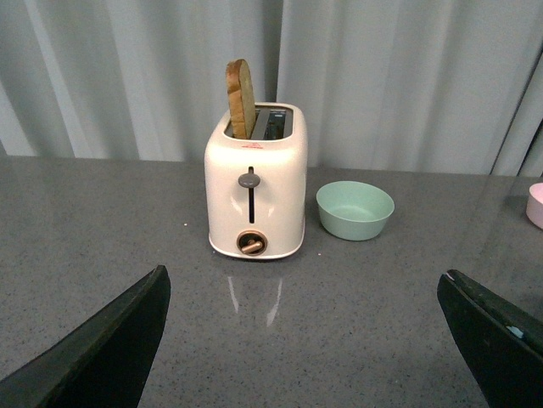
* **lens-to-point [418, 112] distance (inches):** 26
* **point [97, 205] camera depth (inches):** 23
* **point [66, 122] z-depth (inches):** 28
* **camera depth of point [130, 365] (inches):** 3
